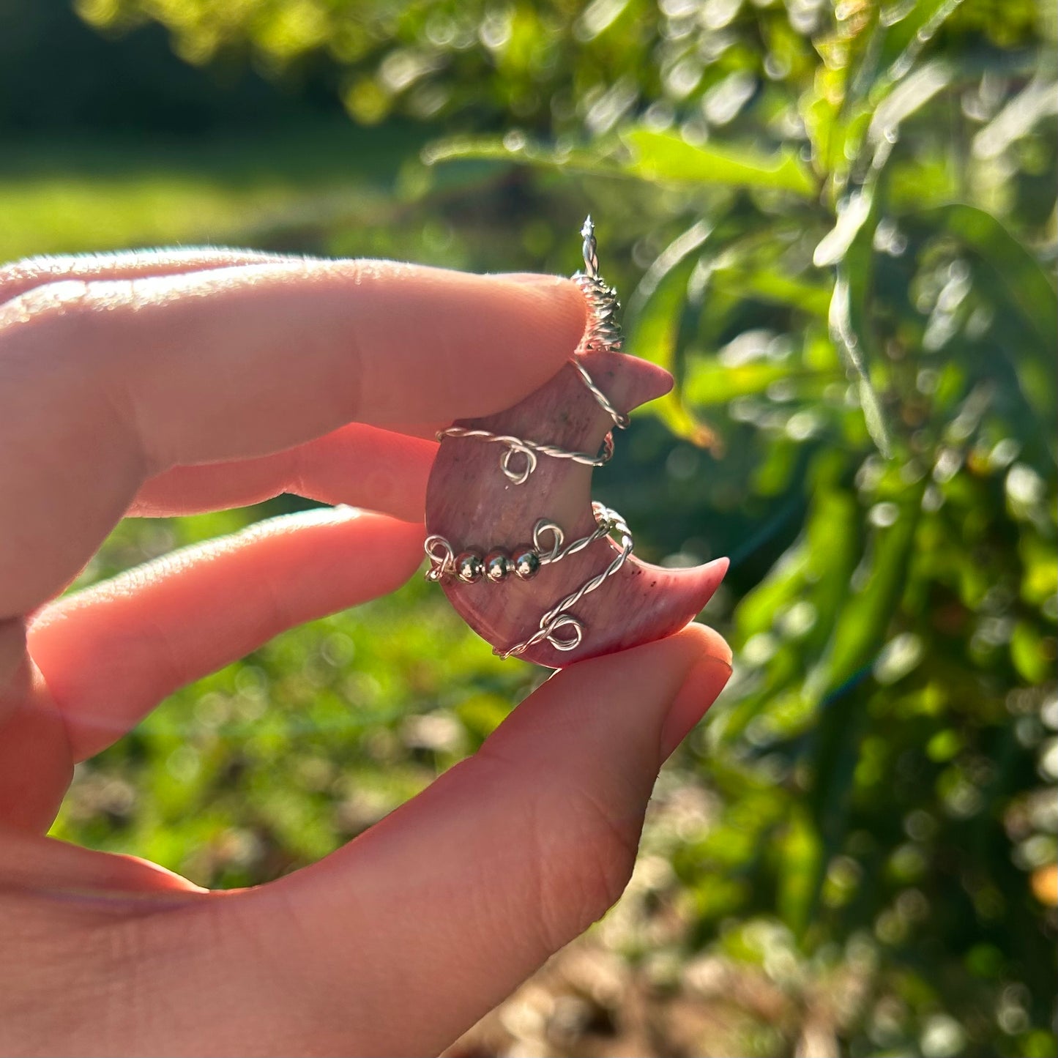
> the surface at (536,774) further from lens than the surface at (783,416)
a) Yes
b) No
b) No
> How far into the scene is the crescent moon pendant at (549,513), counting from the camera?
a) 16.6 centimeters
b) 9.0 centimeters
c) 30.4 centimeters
a) 16.6 centimeters
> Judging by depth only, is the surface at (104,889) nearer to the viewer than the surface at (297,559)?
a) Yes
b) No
a) Yes
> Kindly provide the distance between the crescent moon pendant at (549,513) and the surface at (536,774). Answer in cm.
2.5 centimeters
